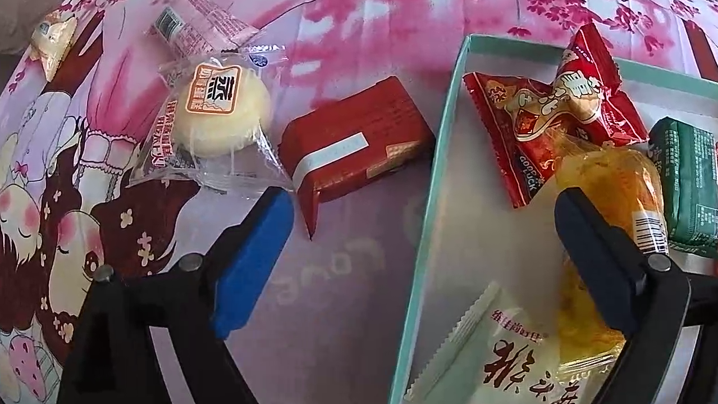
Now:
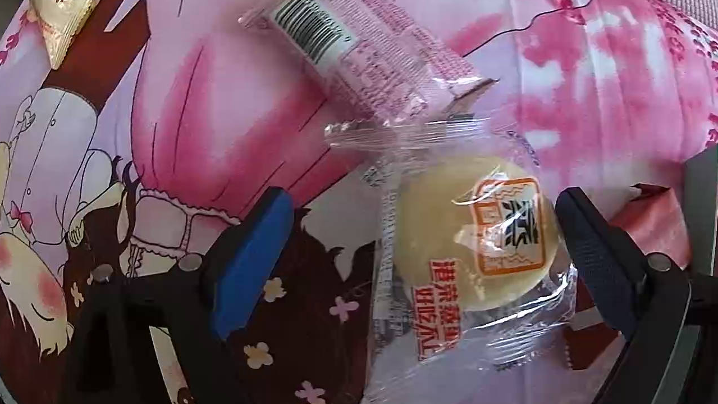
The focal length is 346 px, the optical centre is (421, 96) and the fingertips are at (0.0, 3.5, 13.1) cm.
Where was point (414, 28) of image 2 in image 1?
[214, 11]
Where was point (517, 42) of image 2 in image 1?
[303, 10]
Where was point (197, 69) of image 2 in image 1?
[124, 63]
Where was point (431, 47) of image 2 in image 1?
[221, 19]
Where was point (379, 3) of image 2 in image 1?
[200, 3]
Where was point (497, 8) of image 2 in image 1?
out of view
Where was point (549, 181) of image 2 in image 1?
[306, 93]
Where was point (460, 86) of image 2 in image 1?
[236, 38]
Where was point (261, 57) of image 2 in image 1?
[155, 50]
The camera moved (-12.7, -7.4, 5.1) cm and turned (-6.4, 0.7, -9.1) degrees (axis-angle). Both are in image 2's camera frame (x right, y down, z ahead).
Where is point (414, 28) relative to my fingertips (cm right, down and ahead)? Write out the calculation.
Match in image 1: (214, 11)
Lens distortion: too large to triangulate
Estimated depth ≈ 13.8 cm
Right of the camera = (x − centre x) × depth ÷ focal length = (414 − 421) × 13.8 ÷ 346 = -0.3 cm
Down from the camera = (y − centre y) × depth ÷ focal length = (28 − 96) × 13.8 ÷ 346 = -2.7 cm
Offset = (right, down, depth) − fingertips = (-0.3, -2.7, 13.8) − (0.0, 3.5, 13.1) = (-0.3, -6.2, 0.7) cm
Would the fingertips close on that exact spot? no
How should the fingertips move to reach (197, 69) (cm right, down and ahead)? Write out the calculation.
Match in image 1: (124, 63)
Lens distortion: too large to triangulate
Estimated depth ≈ 14.2 cm
Right of the camera ≈ -10.9 cm
Down from the camera ≈ -1.3 cm
Offset = (right, down, depth) − fingertips = (-10.9, -1.3, 14.2) − (0.0, 3.5, 13.1) = (-10.9, -4.8, 1.1) cm
Would the fingertips close on that exact spot? no
